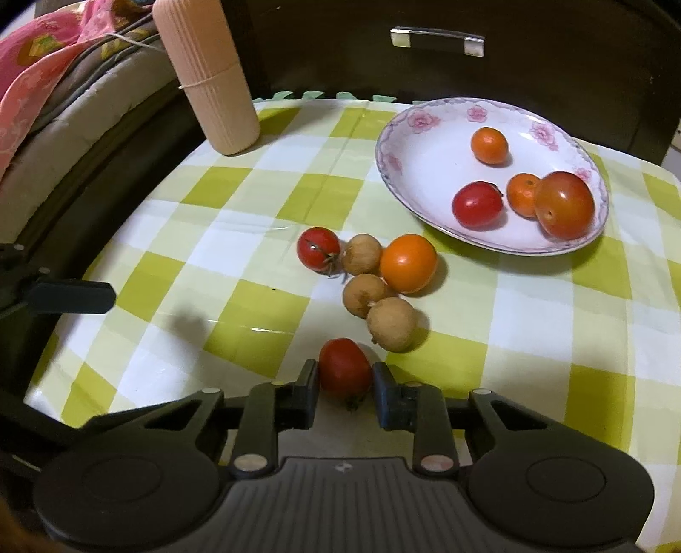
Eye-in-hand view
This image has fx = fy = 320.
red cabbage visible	N.
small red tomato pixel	(x=344, y=368)
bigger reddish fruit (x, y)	(x=564, y=203)
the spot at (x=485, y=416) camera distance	74 mm.
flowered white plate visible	Y.
